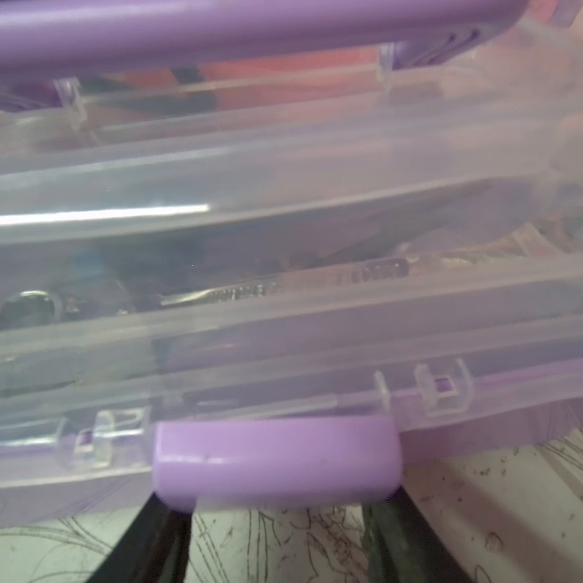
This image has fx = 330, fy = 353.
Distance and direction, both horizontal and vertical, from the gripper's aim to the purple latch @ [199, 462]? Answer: Left by 1.5 centimetres and up by 3.2 centimetres
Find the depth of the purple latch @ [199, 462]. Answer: 6.2 centimetres
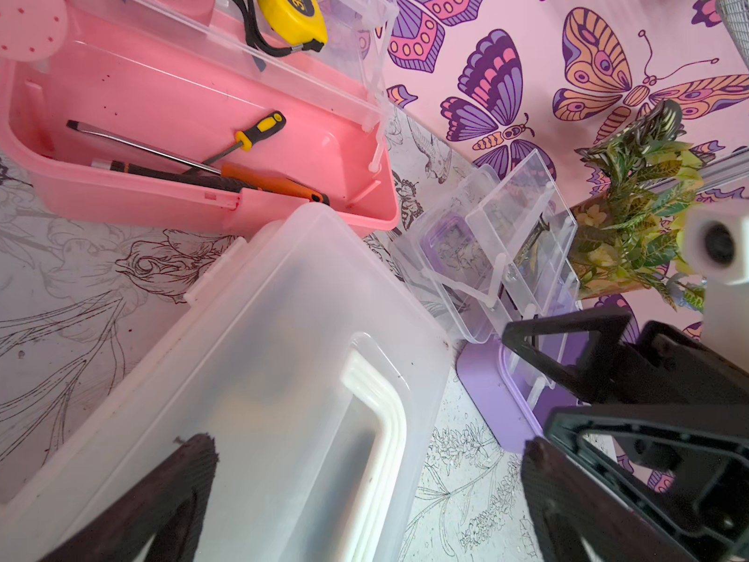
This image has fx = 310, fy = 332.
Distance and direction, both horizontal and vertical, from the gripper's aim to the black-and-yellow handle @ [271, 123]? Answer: Left by 10.1 centimetres and up by 7.2 centimetres
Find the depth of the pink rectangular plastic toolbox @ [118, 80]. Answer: 25.2 centimetres
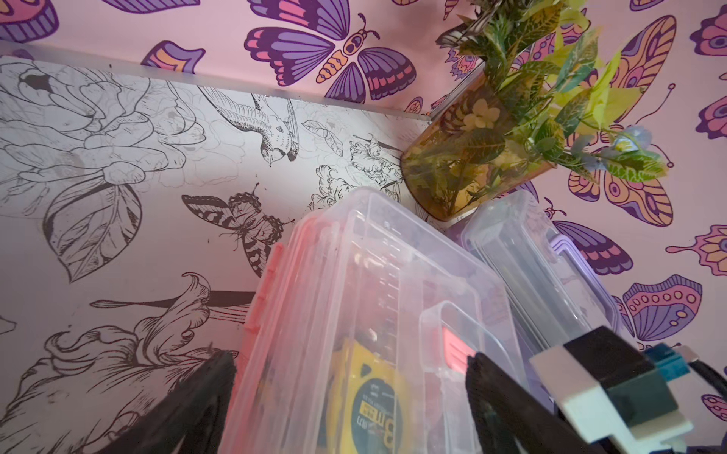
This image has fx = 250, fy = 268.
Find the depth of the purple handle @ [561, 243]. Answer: 31.6 centimetres
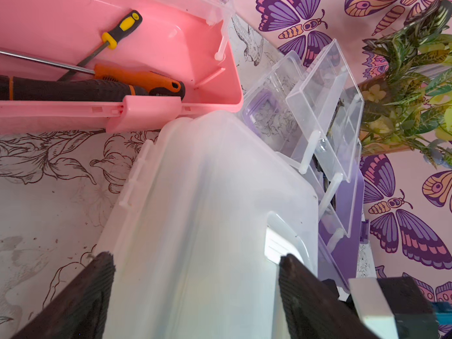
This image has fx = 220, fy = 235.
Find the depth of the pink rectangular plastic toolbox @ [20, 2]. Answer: 19.7 centimetres
